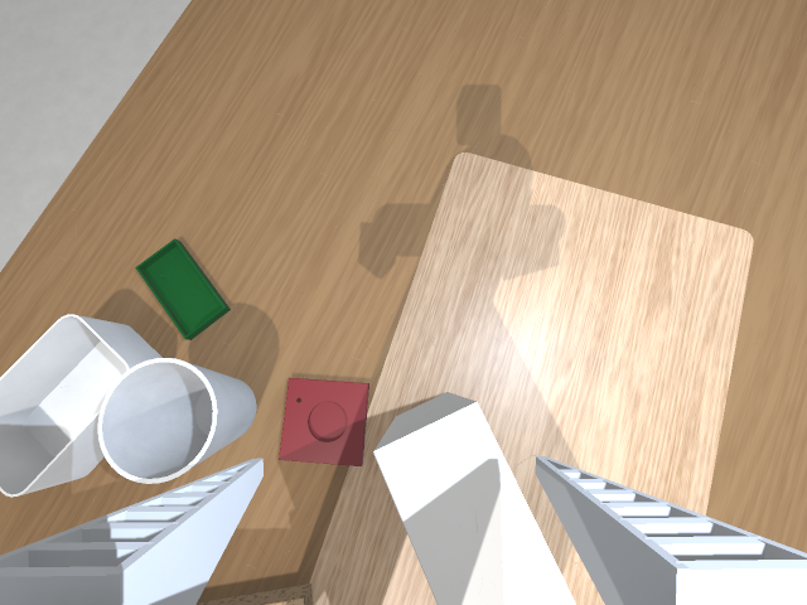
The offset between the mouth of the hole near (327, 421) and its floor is 5 mm.
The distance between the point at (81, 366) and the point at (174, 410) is 118 mm.
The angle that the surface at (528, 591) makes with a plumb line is 90°.
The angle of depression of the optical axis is 78°.
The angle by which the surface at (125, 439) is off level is 82°.
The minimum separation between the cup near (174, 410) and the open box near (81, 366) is 21 mm.
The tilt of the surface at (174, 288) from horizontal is 0°.
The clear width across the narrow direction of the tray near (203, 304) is 41 mm.
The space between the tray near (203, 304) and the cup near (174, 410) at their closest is 43 mm.
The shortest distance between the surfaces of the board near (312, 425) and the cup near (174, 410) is 27 mm.
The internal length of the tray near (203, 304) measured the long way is 83 mm.
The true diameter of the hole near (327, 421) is 34 mm.
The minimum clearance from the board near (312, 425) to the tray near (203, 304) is 87 mm.
